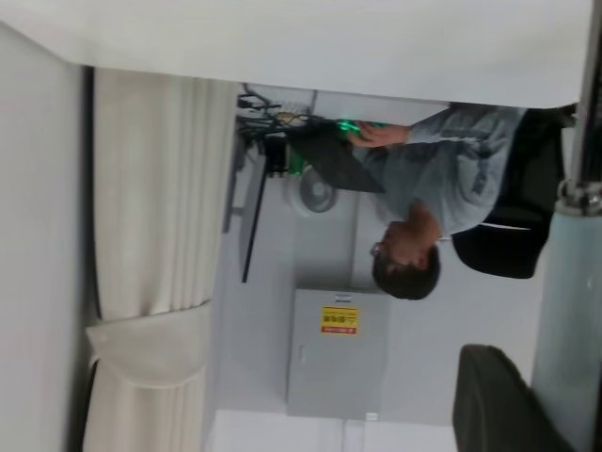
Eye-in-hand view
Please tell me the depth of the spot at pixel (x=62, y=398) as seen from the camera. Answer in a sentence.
Measured from the camera, the spot at pixel (x=62, y=398) is 0.784 m away.
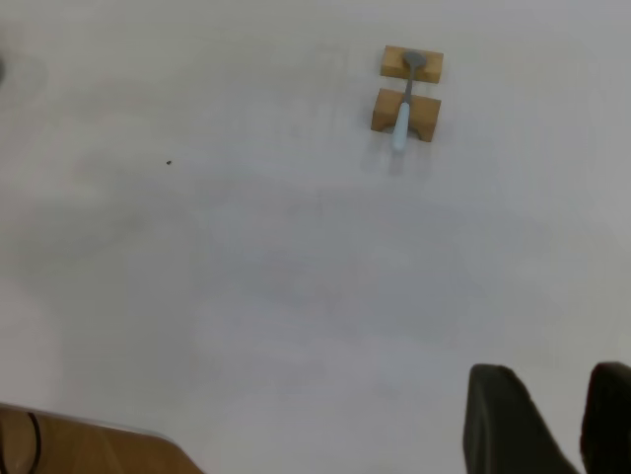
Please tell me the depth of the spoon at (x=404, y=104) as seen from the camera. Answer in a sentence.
Measured from the camera, the spoon at (x=404, y=104) is 0.547 m away.
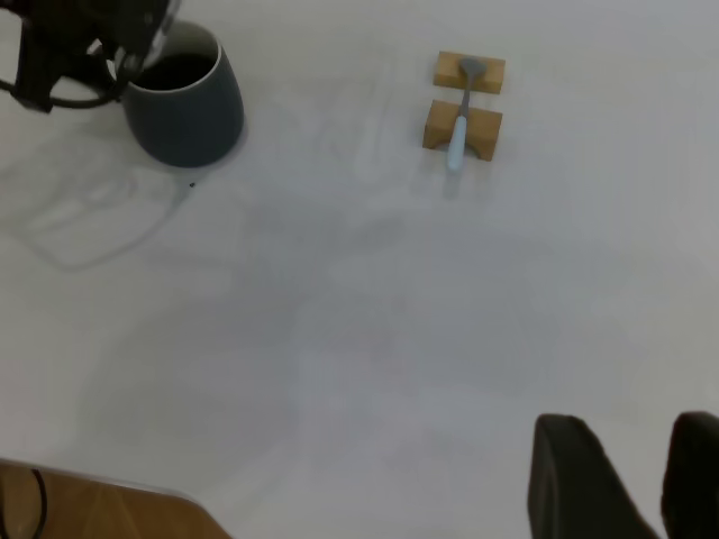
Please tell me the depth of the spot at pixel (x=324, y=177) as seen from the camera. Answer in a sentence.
Measured from the camera, the spot at pixel (x=324, y=177) is 0.565 m away.
